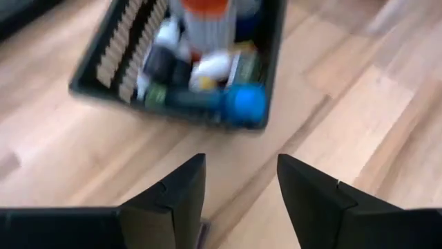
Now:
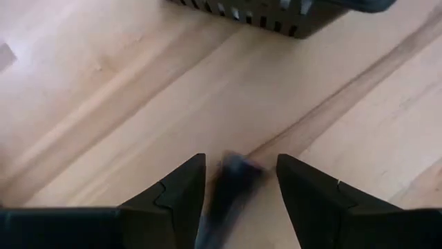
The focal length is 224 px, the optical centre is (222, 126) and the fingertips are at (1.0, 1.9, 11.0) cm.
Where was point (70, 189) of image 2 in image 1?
out of view
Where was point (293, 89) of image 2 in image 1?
[234, 167]
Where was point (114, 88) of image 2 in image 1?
[106, 177]
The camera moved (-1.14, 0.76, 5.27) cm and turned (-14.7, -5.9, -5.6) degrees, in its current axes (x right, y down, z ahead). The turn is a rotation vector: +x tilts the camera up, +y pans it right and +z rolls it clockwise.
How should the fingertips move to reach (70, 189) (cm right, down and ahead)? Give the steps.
Match in image 1: out of view, so can't triangulate
Depth by eye ≈ 12.0 cm
Right of the camera ≈ -8.3 cm
Down from the camera ≈ 3.4 cm
From the fingertips = (right, down, depth) − fingertips = (-8.3, 3.4, 12.0) − (1.0, 1.9, 11.0) = (-9.3, 1.5, 1.0) cm
Between the fingers? no
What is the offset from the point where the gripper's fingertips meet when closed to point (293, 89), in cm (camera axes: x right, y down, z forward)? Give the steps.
Match in image 1: (234, 167)
Lens distortion: small
Corrected for the turn = (234, 167) rotated by (14.7, 5.9, 5.6) degrees = (256, 111)
Parallax in x = 256 − 293 = -37 px
Pixels from centre = 256 − 222 = 34 px
Depth = (focal length × move right − pixels from centre × move ahead) / parallax = (224 × (-1.14) − 34 × 5.27) / (-37) = (-255.36 − 179.18) / (-37) = -434.54 / (-37) = 11.7 cm
Right of the camera = (x − centre x) × depth / focal length = (293 − 222) × 11.7 / 224 = 3.7 cm
Down from the camera = (y − centre y) × depth / focal length = (89 − 126) × 11.7 / 224 = -1.9 cm
From the fingertips = (right, down, depth) − fingertips = (3.7, -1.9, 11.7) − (1.0, 1.9, 11.0) = (2.7, -3.8, 0.7) cm
Between the fingers? no
